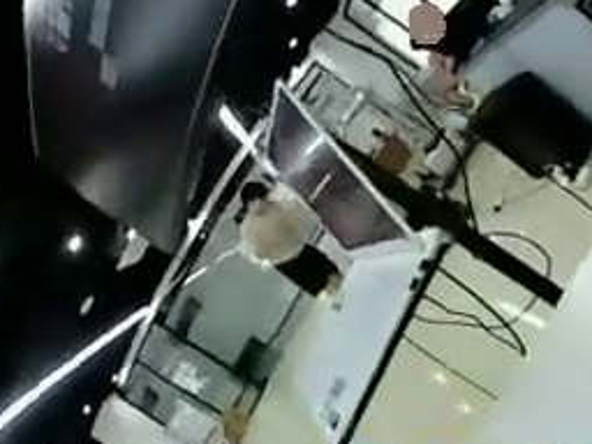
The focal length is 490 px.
**Question:** Which one is more in the foreground, the point at (x=514, y=24) or the point at (x=498, y=5)?
**Answer:** The point at (x=514, y=24)

**Question:** Find the difference in distance from the camera, the point at (x=172, y=401) versus the point at (x=542, y=12). [m]
**Answer:** About 3.80 m

**Question:** How far off is the point at (x=514, y=24) from the point at (x=352, y=75)? [m]
**Answer:** About 3.24 m

**Question:** Is the point at (x=352, y=75) less than 9.2 m away from where the picture was taken?
**Answer:** Yes

**Question:** How far from the camera would you say the point at (x=234, y=331) is? [m]
**Answer:** About 5.53 m

**Question:** What depth would a depth sensor at the camera report for the point at (x=183, y=276)? [m]
**Answer:** About 5.57 m

